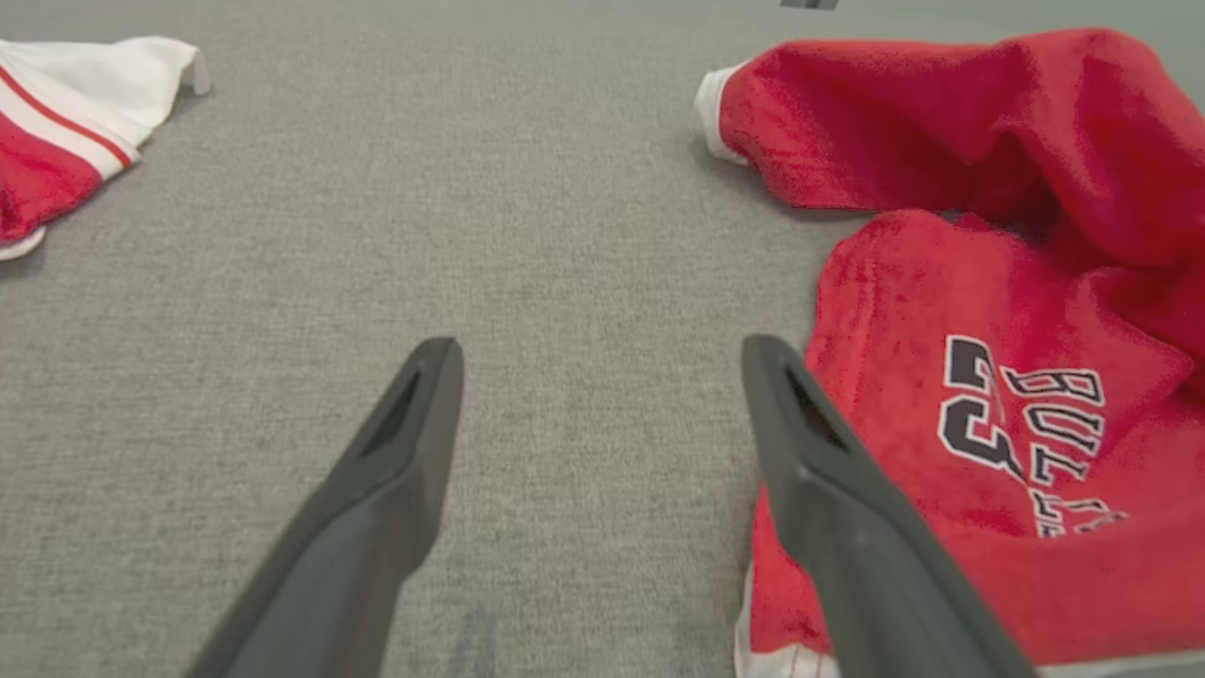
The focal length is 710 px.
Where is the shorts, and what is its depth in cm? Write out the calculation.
Location: (1136, 378)
Endpoints: (1081, 30), (1198, 652)
Apparent span = √((1198 − 1081)² + (652 − 30)²) = 633 px
Real span ≈ 16.0 cm
Distance = focal length × real span / apparent span = 710 × 16.0 / 633 = 17.9 cm
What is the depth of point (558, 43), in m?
0.357
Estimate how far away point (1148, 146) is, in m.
0.194
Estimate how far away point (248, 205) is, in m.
0.237
